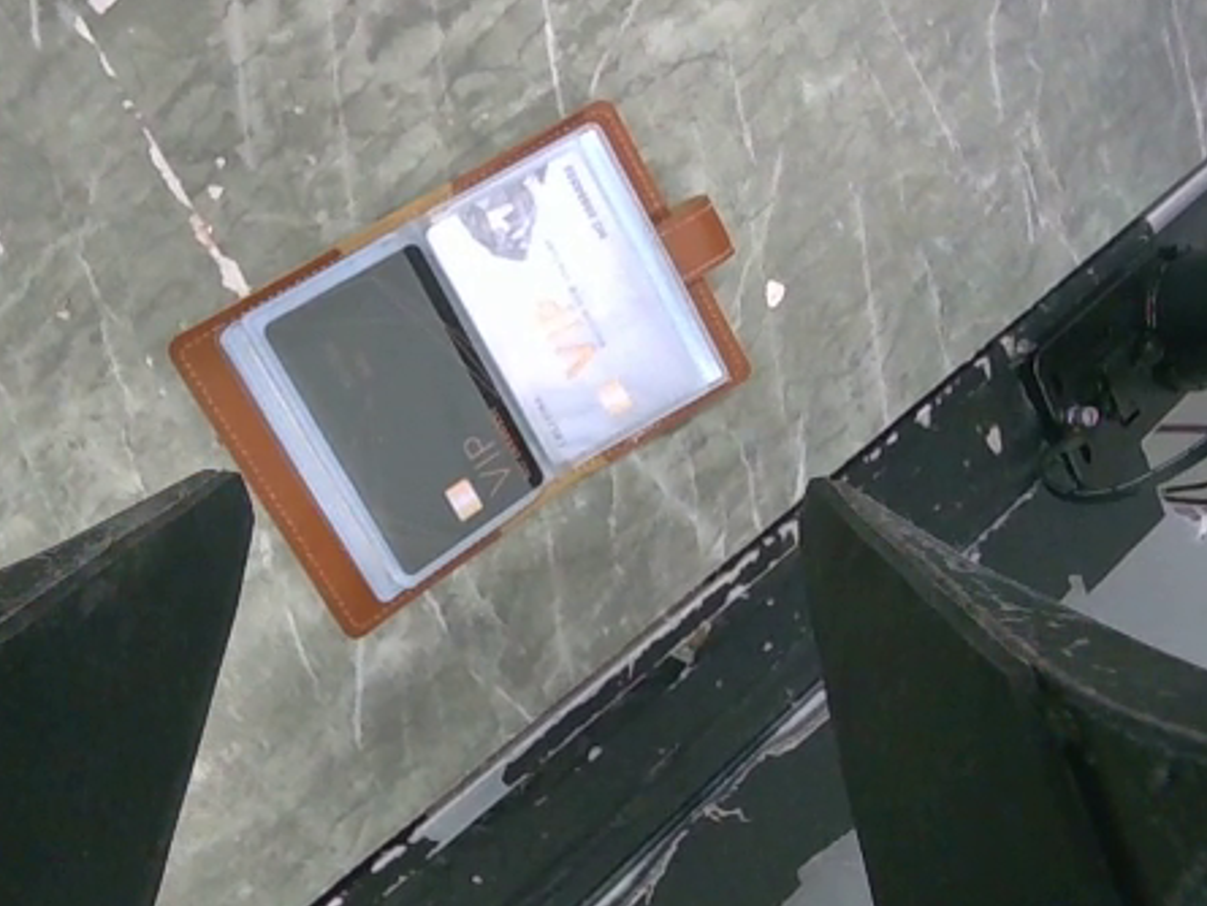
### How much does the black credit card @ (383, 364) measure along its longest side?
8.5 centimeters

### Tell me how far into the scene the wallet @ (522, 324) sits, measured from the camera.
33.4 centimeters

### Determine whether the black credit card @ (383, 364) is narrower than 3 centimeters. Reply YES or NO.
NO

### The black credit card @ (383, 364) is how far from the camera?
31.3 centimeters

### If you stretched a string from the black credit card @ (383, 364) straight to the wallet @ (522, 324), how long would it be?
4.7 centimeters

